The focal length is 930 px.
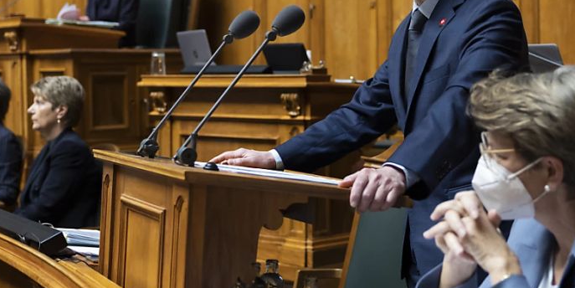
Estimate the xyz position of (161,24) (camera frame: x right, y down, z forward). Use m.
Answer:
(-0.96, -0.91, 7.00)

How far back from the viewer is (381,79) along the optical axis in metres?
2.35

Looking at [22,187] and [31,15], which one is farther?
[31,15]

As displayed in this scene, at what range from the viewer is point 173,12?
6965 millimetres

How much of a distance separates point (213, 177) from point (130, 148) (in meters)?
4.57

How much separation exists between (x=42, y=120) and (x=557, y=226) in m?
3.03

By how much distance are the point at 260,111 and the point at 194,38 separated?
1.11 meters

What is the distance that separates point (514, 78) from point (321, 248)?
10.2ft

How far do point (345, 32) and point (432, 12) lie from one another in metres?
4.50

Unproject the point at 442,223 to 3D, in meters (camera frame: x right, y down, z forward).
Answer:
(0.26, 0.13, 1.55)

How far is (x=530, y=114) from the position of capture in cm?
151

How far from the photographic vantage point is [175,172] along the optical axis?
172cm

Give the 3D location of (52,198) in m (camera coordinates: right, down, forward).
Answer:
(-0.99, 0.23, 3.90)

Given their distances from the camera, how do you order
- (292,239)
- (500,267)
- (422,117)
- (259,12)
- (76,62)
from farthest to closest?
(259,12) > (76,62) > (292,239) > (422,117) > (500,267)

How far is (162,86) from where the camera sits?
5417 mm

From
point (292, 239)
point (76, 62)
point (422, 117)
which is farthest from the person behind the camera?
point (76, 62)

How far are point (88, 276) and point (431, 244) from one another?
78 centimetres

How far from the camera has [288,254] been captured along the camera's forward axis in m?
4.63

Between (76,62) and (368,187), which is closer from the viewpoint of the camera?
(368,187)

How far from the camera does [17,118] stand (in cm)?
581

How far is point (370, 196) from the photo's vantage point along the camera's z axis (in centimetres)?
174

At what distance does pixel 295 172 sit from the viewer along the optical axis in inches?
82.0

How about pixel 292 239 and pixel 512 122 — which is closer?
pixel 512 122
